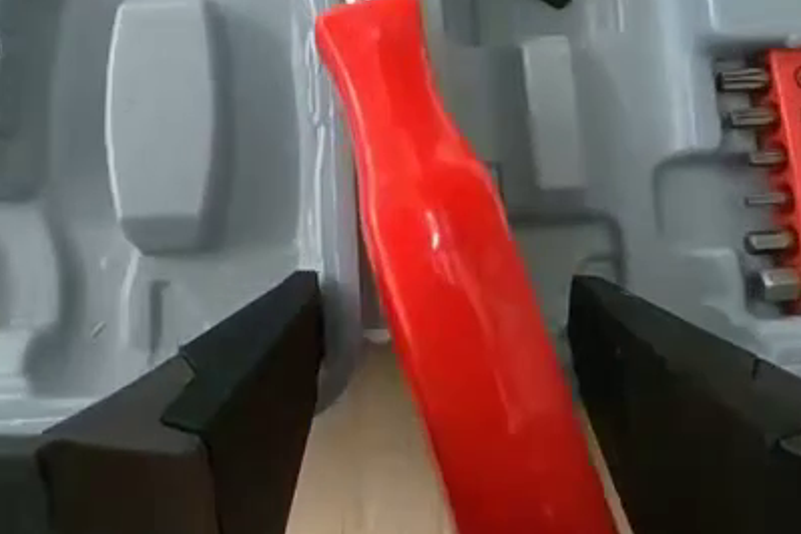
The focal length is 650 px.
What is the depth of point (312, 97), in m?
0.118
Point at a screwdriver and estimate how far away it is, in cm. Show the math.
Pixel: (462, 308)
Edges: (360, 215), (487, 171)
Apparent span = sqrt((487 - 360)^2 + (215 - 171)^2) = 134 px
True span ≈ 1.7 cm
Distance from the camera = focal length * true span / apparent span = 650 * 1.7 / 134 = 8.2 cm
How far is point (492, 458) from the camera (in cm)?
7.6
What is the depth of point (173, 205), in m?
0.118
